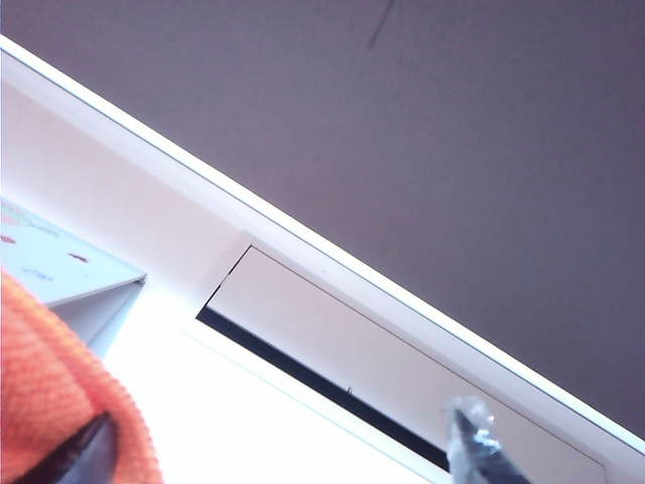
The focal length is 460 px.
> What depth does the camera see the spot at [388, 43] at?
The spot at [388, 43] sits about 30 cm away.
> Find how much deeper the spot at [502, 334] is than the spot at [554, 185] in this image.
The gap is 9 cm.
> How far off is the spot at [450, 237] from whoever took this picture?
37 cm, roughly.
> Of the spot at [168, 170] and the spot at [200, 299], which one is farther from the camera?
The spot at [168, 170] is further.
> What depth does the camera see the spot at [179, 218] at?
37 cm or so.
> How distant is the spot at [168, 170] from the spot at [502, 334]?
About 33 cm.
